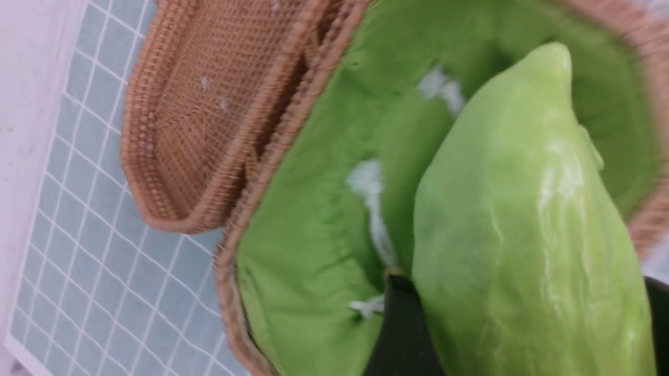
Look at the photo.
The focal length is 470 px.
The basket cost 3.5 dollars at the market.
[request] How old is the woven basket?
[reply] The photo can't show how old the basket is.
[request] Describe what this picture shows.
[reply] A shiny light green object, shaped like a fruit or vegetable, is held by dark gripper fingers over an open woven basket with a green fabric lining, on a surface marked with a grid.
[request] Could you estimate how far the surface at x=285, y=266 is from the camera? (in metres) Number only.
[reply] 0.27
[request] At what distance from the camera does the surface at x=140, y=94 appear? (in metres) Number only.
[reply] 0.41
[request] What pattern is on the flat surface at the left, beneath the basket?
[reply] A grid of white lines
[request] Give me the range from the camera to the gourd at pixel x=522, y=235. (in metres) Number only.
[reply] 0.08
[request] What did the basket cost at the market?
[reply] The basket cost 3.5 dollars.
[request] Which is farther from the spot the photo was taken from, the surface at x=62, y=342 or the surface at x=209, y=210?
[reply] surface at x=62, y=342
